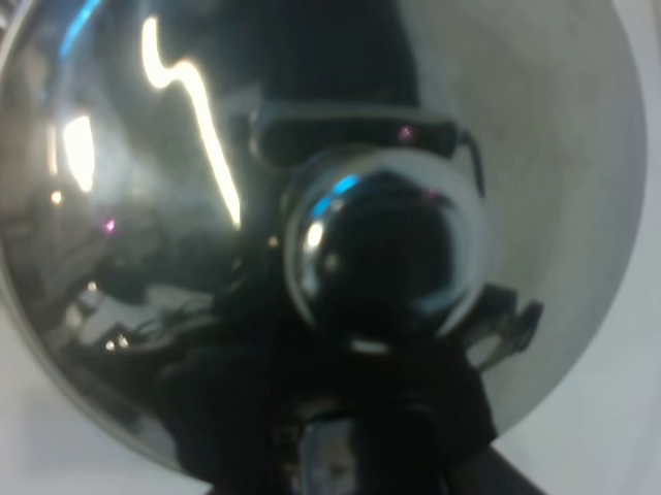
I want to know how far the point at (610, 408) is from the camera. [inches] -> ~14.3 in
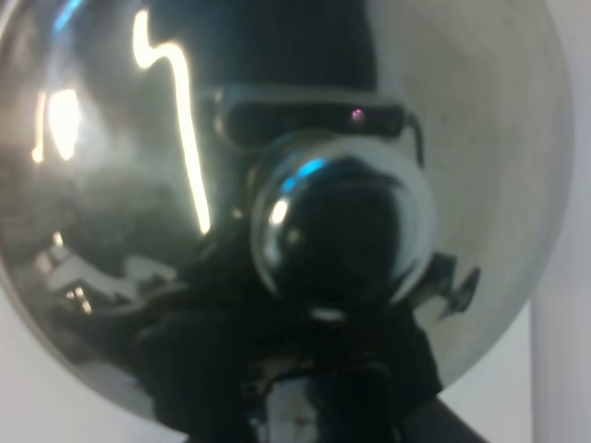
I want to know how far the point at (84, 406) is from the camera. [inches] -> ~10.7 in
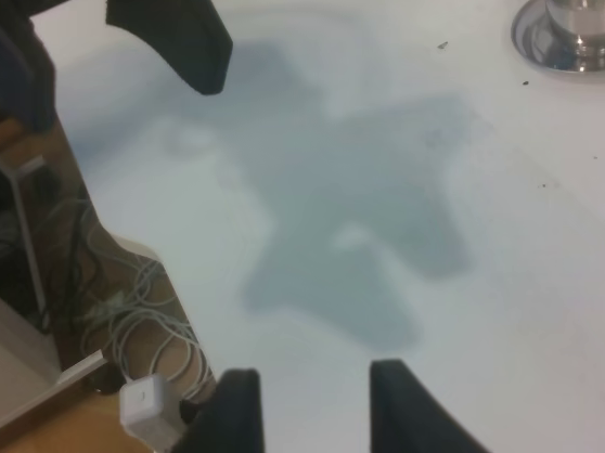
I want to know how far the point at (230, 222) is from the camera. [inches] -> ~16.4 in
